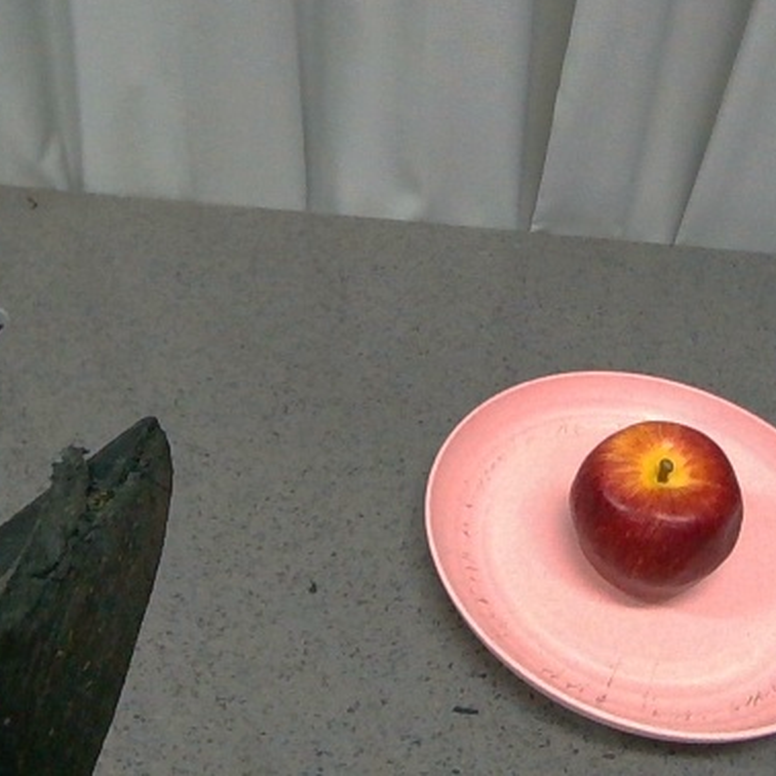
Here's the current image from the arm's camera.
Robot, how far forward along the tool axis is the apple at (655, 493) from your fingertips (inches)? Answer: 8.0
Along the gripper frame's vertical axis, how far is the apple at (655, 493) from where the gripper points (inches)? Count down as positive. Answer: 7.9
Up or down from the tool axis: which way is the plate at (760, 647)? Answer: down
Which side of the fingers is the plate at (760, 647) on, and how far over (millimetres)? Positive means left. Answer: -150
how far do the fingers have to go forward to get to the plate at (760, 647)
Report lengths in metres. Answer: 0.174
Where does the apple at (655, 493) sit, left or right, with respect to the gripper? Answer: right
